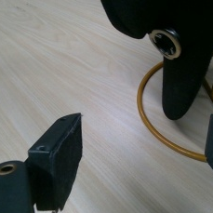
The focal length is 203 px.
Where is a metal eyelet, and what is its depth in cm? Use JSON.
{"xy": [165, 44], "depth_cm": 10.9}
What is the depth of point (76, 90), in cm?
25.0
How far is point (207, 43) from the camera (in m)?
0.09
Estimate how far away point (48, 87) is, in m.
0.26
